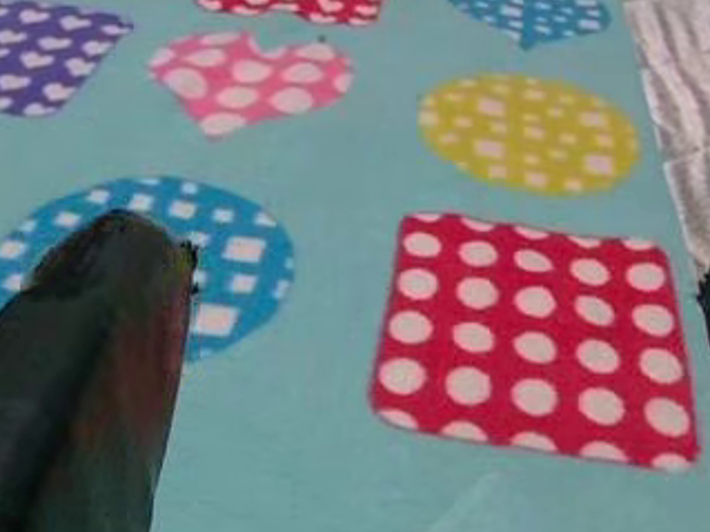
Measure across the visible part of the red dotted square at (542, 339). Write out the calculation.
Physical size ≈ 13.6 cm
Opposite edges: (385, 316), (687, 361)
Size in pixels = √((687 − 385)² + (361 − 316)²) = 305 px
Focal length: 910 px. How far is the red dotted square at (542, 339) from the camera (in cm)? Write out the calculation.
Distance = focal length × physical size / size in pixels = 910 × 13.6 / 305 = 40.6 cm
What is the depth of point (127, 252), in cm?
8.6
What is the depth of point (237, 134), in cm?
51.2
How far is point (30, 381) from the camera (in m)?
0.065
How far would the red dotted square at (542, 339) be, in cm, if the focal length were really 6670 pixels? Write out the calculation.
Distance = focal length × physical size / size in pixels = 6670 × 13.6 / 305 = 297.4 cm
